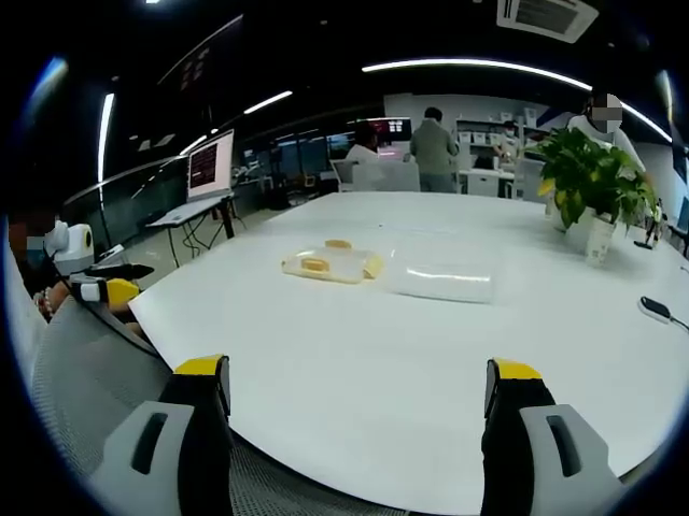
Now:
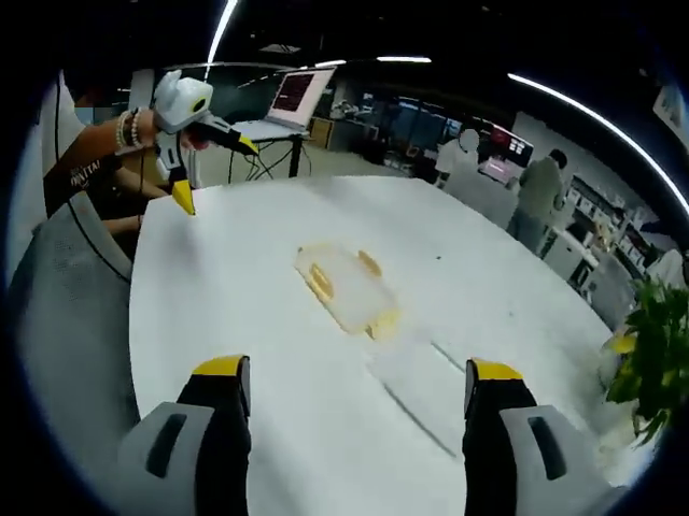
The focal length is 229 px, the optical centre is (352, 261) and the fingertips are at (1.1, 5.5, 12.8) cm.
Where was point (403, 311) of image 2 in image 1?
[382, 257]
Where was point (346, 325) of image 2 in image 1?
[349, 279]
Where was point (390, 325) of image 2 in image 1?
[380, 266]
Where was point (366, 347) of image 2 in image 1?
[372, 285]
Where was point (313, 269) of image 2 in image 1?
[305, 262]
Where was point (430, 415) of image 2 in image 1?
[451, 289]
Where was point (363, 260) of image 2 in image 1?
[331, 246]
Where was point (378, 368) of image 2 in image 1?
[391, 287]
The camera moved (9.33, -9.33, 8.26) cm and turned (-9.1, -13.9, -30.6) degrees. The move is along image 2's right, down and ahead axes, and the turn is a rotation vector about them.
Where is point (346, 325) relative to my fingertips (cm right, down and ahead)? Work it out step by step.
Same point in image 1: (349, 279)
Lens distortion: small
Corrected for the turn = (349, 279) rotated by (9.1, 13.9, 30.6) degrees = (404, 255)
Disparity in y = 255 - 325 = -70 px
Pixels from centre = 255 - 261 = -6 px
Depth = (focal length · move down - pixels from centre · move ahead) / disparity = (229 · (-9.33) - (-6) · 8.26) / (-70) = (-2136.57 - (-49.56)) / (-70) = -2087.01 / (-70) = 29.8 cm
Right of the camera ≈ -0.9 cm
Down from the camera ≈ 8.6 cm
From the fingertips = (right, down, depth) - fingertips = (-0.9, 8.6, 29.8) - (1.1, 5.5, 12.8) = (-2.0, 3.1, 17.0) cm
Between the fingers? no
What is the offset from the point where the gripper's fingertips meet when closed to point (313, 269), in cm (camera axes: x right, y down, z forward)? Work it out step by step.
Same point in image 1: (305, 262)
Lens distortion: small
Corrected for the turn = (305, 262) rotated by (9.1, 13.9, 30.6) degrees = (374, 218)
Disparity in x = 374 - 313 = 61 px
Pixels from centre = 374 - 352 = 22 px
Depth = (focal length · move right - pixels from centre · move ahead) / disparity = (229 · 9.33 - 22 · 8.26) / 61 = (2136.57 - 181.72) / 61 = 1954.85 / 61 = 32.0 cm
Right of the camera = (x - centre x) · depth / focal length = (313 - 352) · 32.0 / 229 = -5.4 cm
Down from the camera = (y - centre y) · depth / focal length = (269 - 261) · 32.0 / 229 = 1.1 cm
From the fingertips = (right, down, depth) - fingertips = (-5.4, 1.1, 32.0) - (1.1, 5.5, 12.8) = (-6.5, -4.4, 19.2) cm
Between the fingers? no
